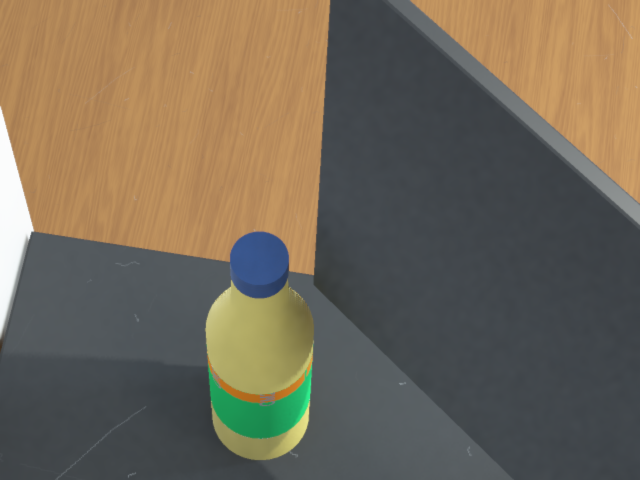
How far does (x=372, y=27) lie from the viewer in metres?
0.728

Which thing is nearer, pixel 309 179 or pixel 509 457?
pixel 509 457

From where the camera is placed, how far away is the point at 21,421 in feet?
3.651

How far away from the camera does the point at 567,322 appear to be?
2.526 feet

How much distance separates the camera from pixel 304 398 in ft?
3.448

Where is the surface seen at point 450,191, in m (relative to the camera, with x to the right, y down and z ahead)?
(0.056, -0.021, 0.775)

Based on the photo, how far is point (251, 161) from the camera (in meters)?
1.882

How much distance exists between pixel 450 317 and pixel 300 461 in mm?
265

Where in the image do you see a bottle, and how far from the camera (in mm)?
(260,352), 966 mm

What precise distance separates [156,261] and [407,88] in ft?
1.481

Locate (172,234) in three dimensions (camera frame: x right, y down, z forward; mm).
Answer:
(-151, -6, 1844)

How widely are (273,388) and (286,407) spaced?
0.130 ft

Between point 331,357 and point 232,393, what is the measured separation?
13.7 cm

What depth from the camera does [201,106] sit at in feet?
6.263

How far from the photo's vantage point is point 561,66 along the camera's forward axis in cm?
194.2

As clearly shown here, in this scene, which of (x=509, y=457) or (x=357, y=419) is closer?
(x=509, y=457)

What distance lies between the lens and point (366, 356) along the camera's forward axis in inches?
44.79

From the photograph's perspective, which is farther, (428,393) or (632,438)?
(428,393)
